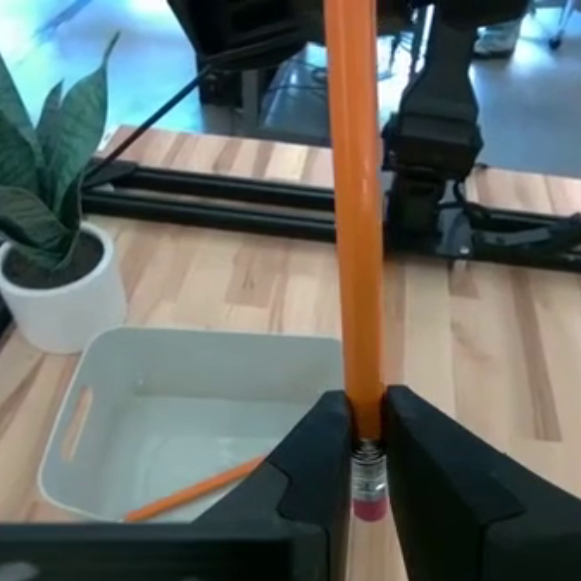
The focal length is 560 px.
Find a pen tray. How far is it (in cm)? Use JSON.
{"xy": [187, 402], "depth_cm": 45.5}
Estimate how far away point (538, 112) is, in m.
2.550
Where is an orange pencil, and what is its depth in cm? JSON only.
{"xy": [187, 497], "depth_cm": 39.6}
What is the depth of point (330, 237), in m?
0.601
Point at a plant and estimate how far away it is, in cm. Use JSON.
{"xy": [18, 161], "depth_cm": 37.7}
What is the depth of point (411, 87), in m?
0.490
